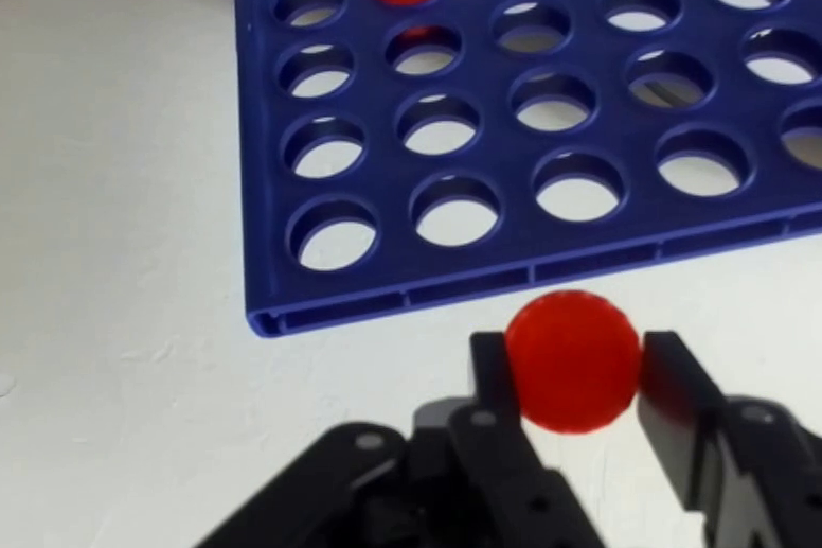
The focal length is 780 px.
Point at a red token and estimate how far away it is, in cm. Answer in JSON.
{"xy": [571, 363], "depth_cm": 16.0}
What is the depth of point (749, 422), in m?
0.123
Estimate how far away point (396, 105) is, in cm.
23.2
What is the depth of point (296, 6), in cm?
26.5
